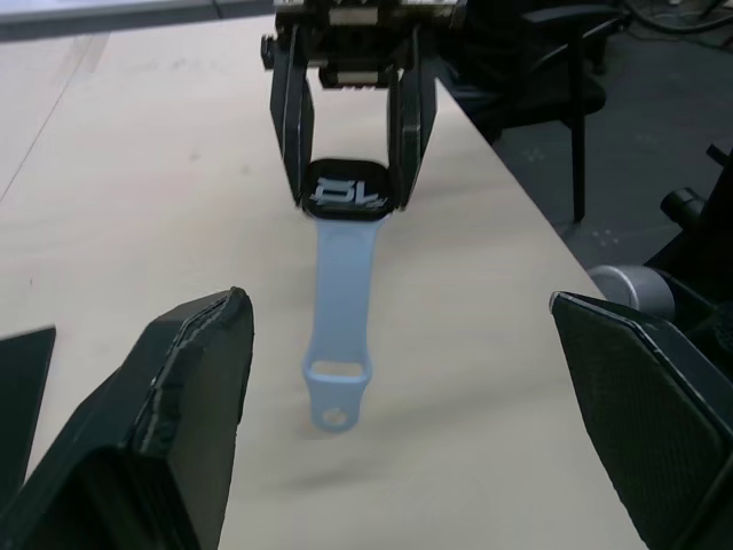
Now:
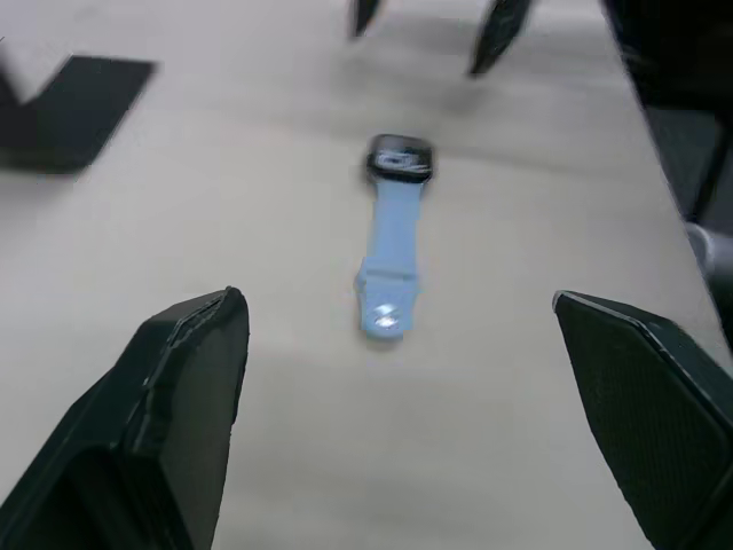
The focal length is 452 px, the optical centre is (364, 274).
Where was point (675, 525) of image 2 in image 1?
on the gripper
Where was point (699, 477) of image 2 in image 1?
on the gripper
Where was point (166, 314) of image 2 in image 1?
on the gripper
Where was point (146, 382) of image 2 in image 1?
on the gripper
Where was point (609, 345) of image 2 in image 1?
on the gripper
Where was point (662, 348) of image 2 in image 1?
on the gripper
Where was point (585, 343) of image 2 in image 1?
on the gripper
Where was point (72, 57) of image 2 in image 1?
out of view
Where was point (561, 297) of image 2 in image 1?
on the gripper
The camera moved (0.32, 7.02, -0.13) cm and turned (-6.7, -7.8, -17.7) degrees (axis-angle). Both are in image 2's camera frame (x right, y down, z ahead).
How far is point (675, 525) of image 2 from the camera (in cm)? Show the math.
Match in image 1: it moves with the camera, so can't triangulate
Depth by eye ≈ 6.4 cm
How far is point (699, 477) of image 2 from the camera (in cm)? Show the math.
Match in image 1: it moves with the camera, so can't triangulate
Depth by eye ≈ 6.0 cm
